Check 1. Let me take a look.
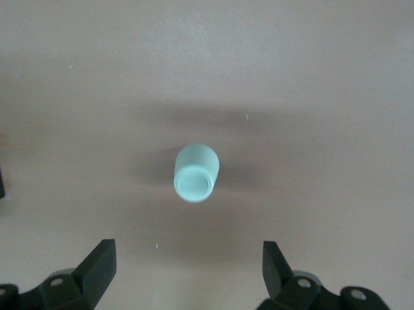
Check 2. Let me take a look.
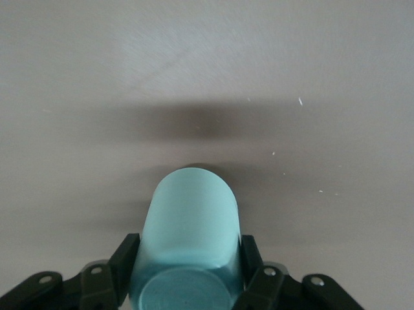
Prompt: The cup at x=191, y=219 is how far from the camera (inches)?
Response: 5.3 inches

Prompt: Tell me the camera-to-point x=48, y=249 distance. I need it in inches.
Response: 9.0 inches

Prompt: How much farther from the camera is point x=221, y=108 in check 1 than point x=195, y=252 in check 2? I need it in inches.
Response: 11.2 inches

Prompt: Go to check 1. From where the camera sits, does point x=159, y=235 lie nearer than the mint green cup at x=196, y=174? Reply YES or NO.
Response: NO

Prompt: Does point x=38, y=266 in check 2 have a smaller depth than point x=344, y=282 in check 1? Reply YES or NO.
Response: YES

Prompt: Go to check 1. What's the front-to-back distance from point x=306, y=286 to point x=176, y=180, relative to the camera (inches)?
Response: 9.8 inches

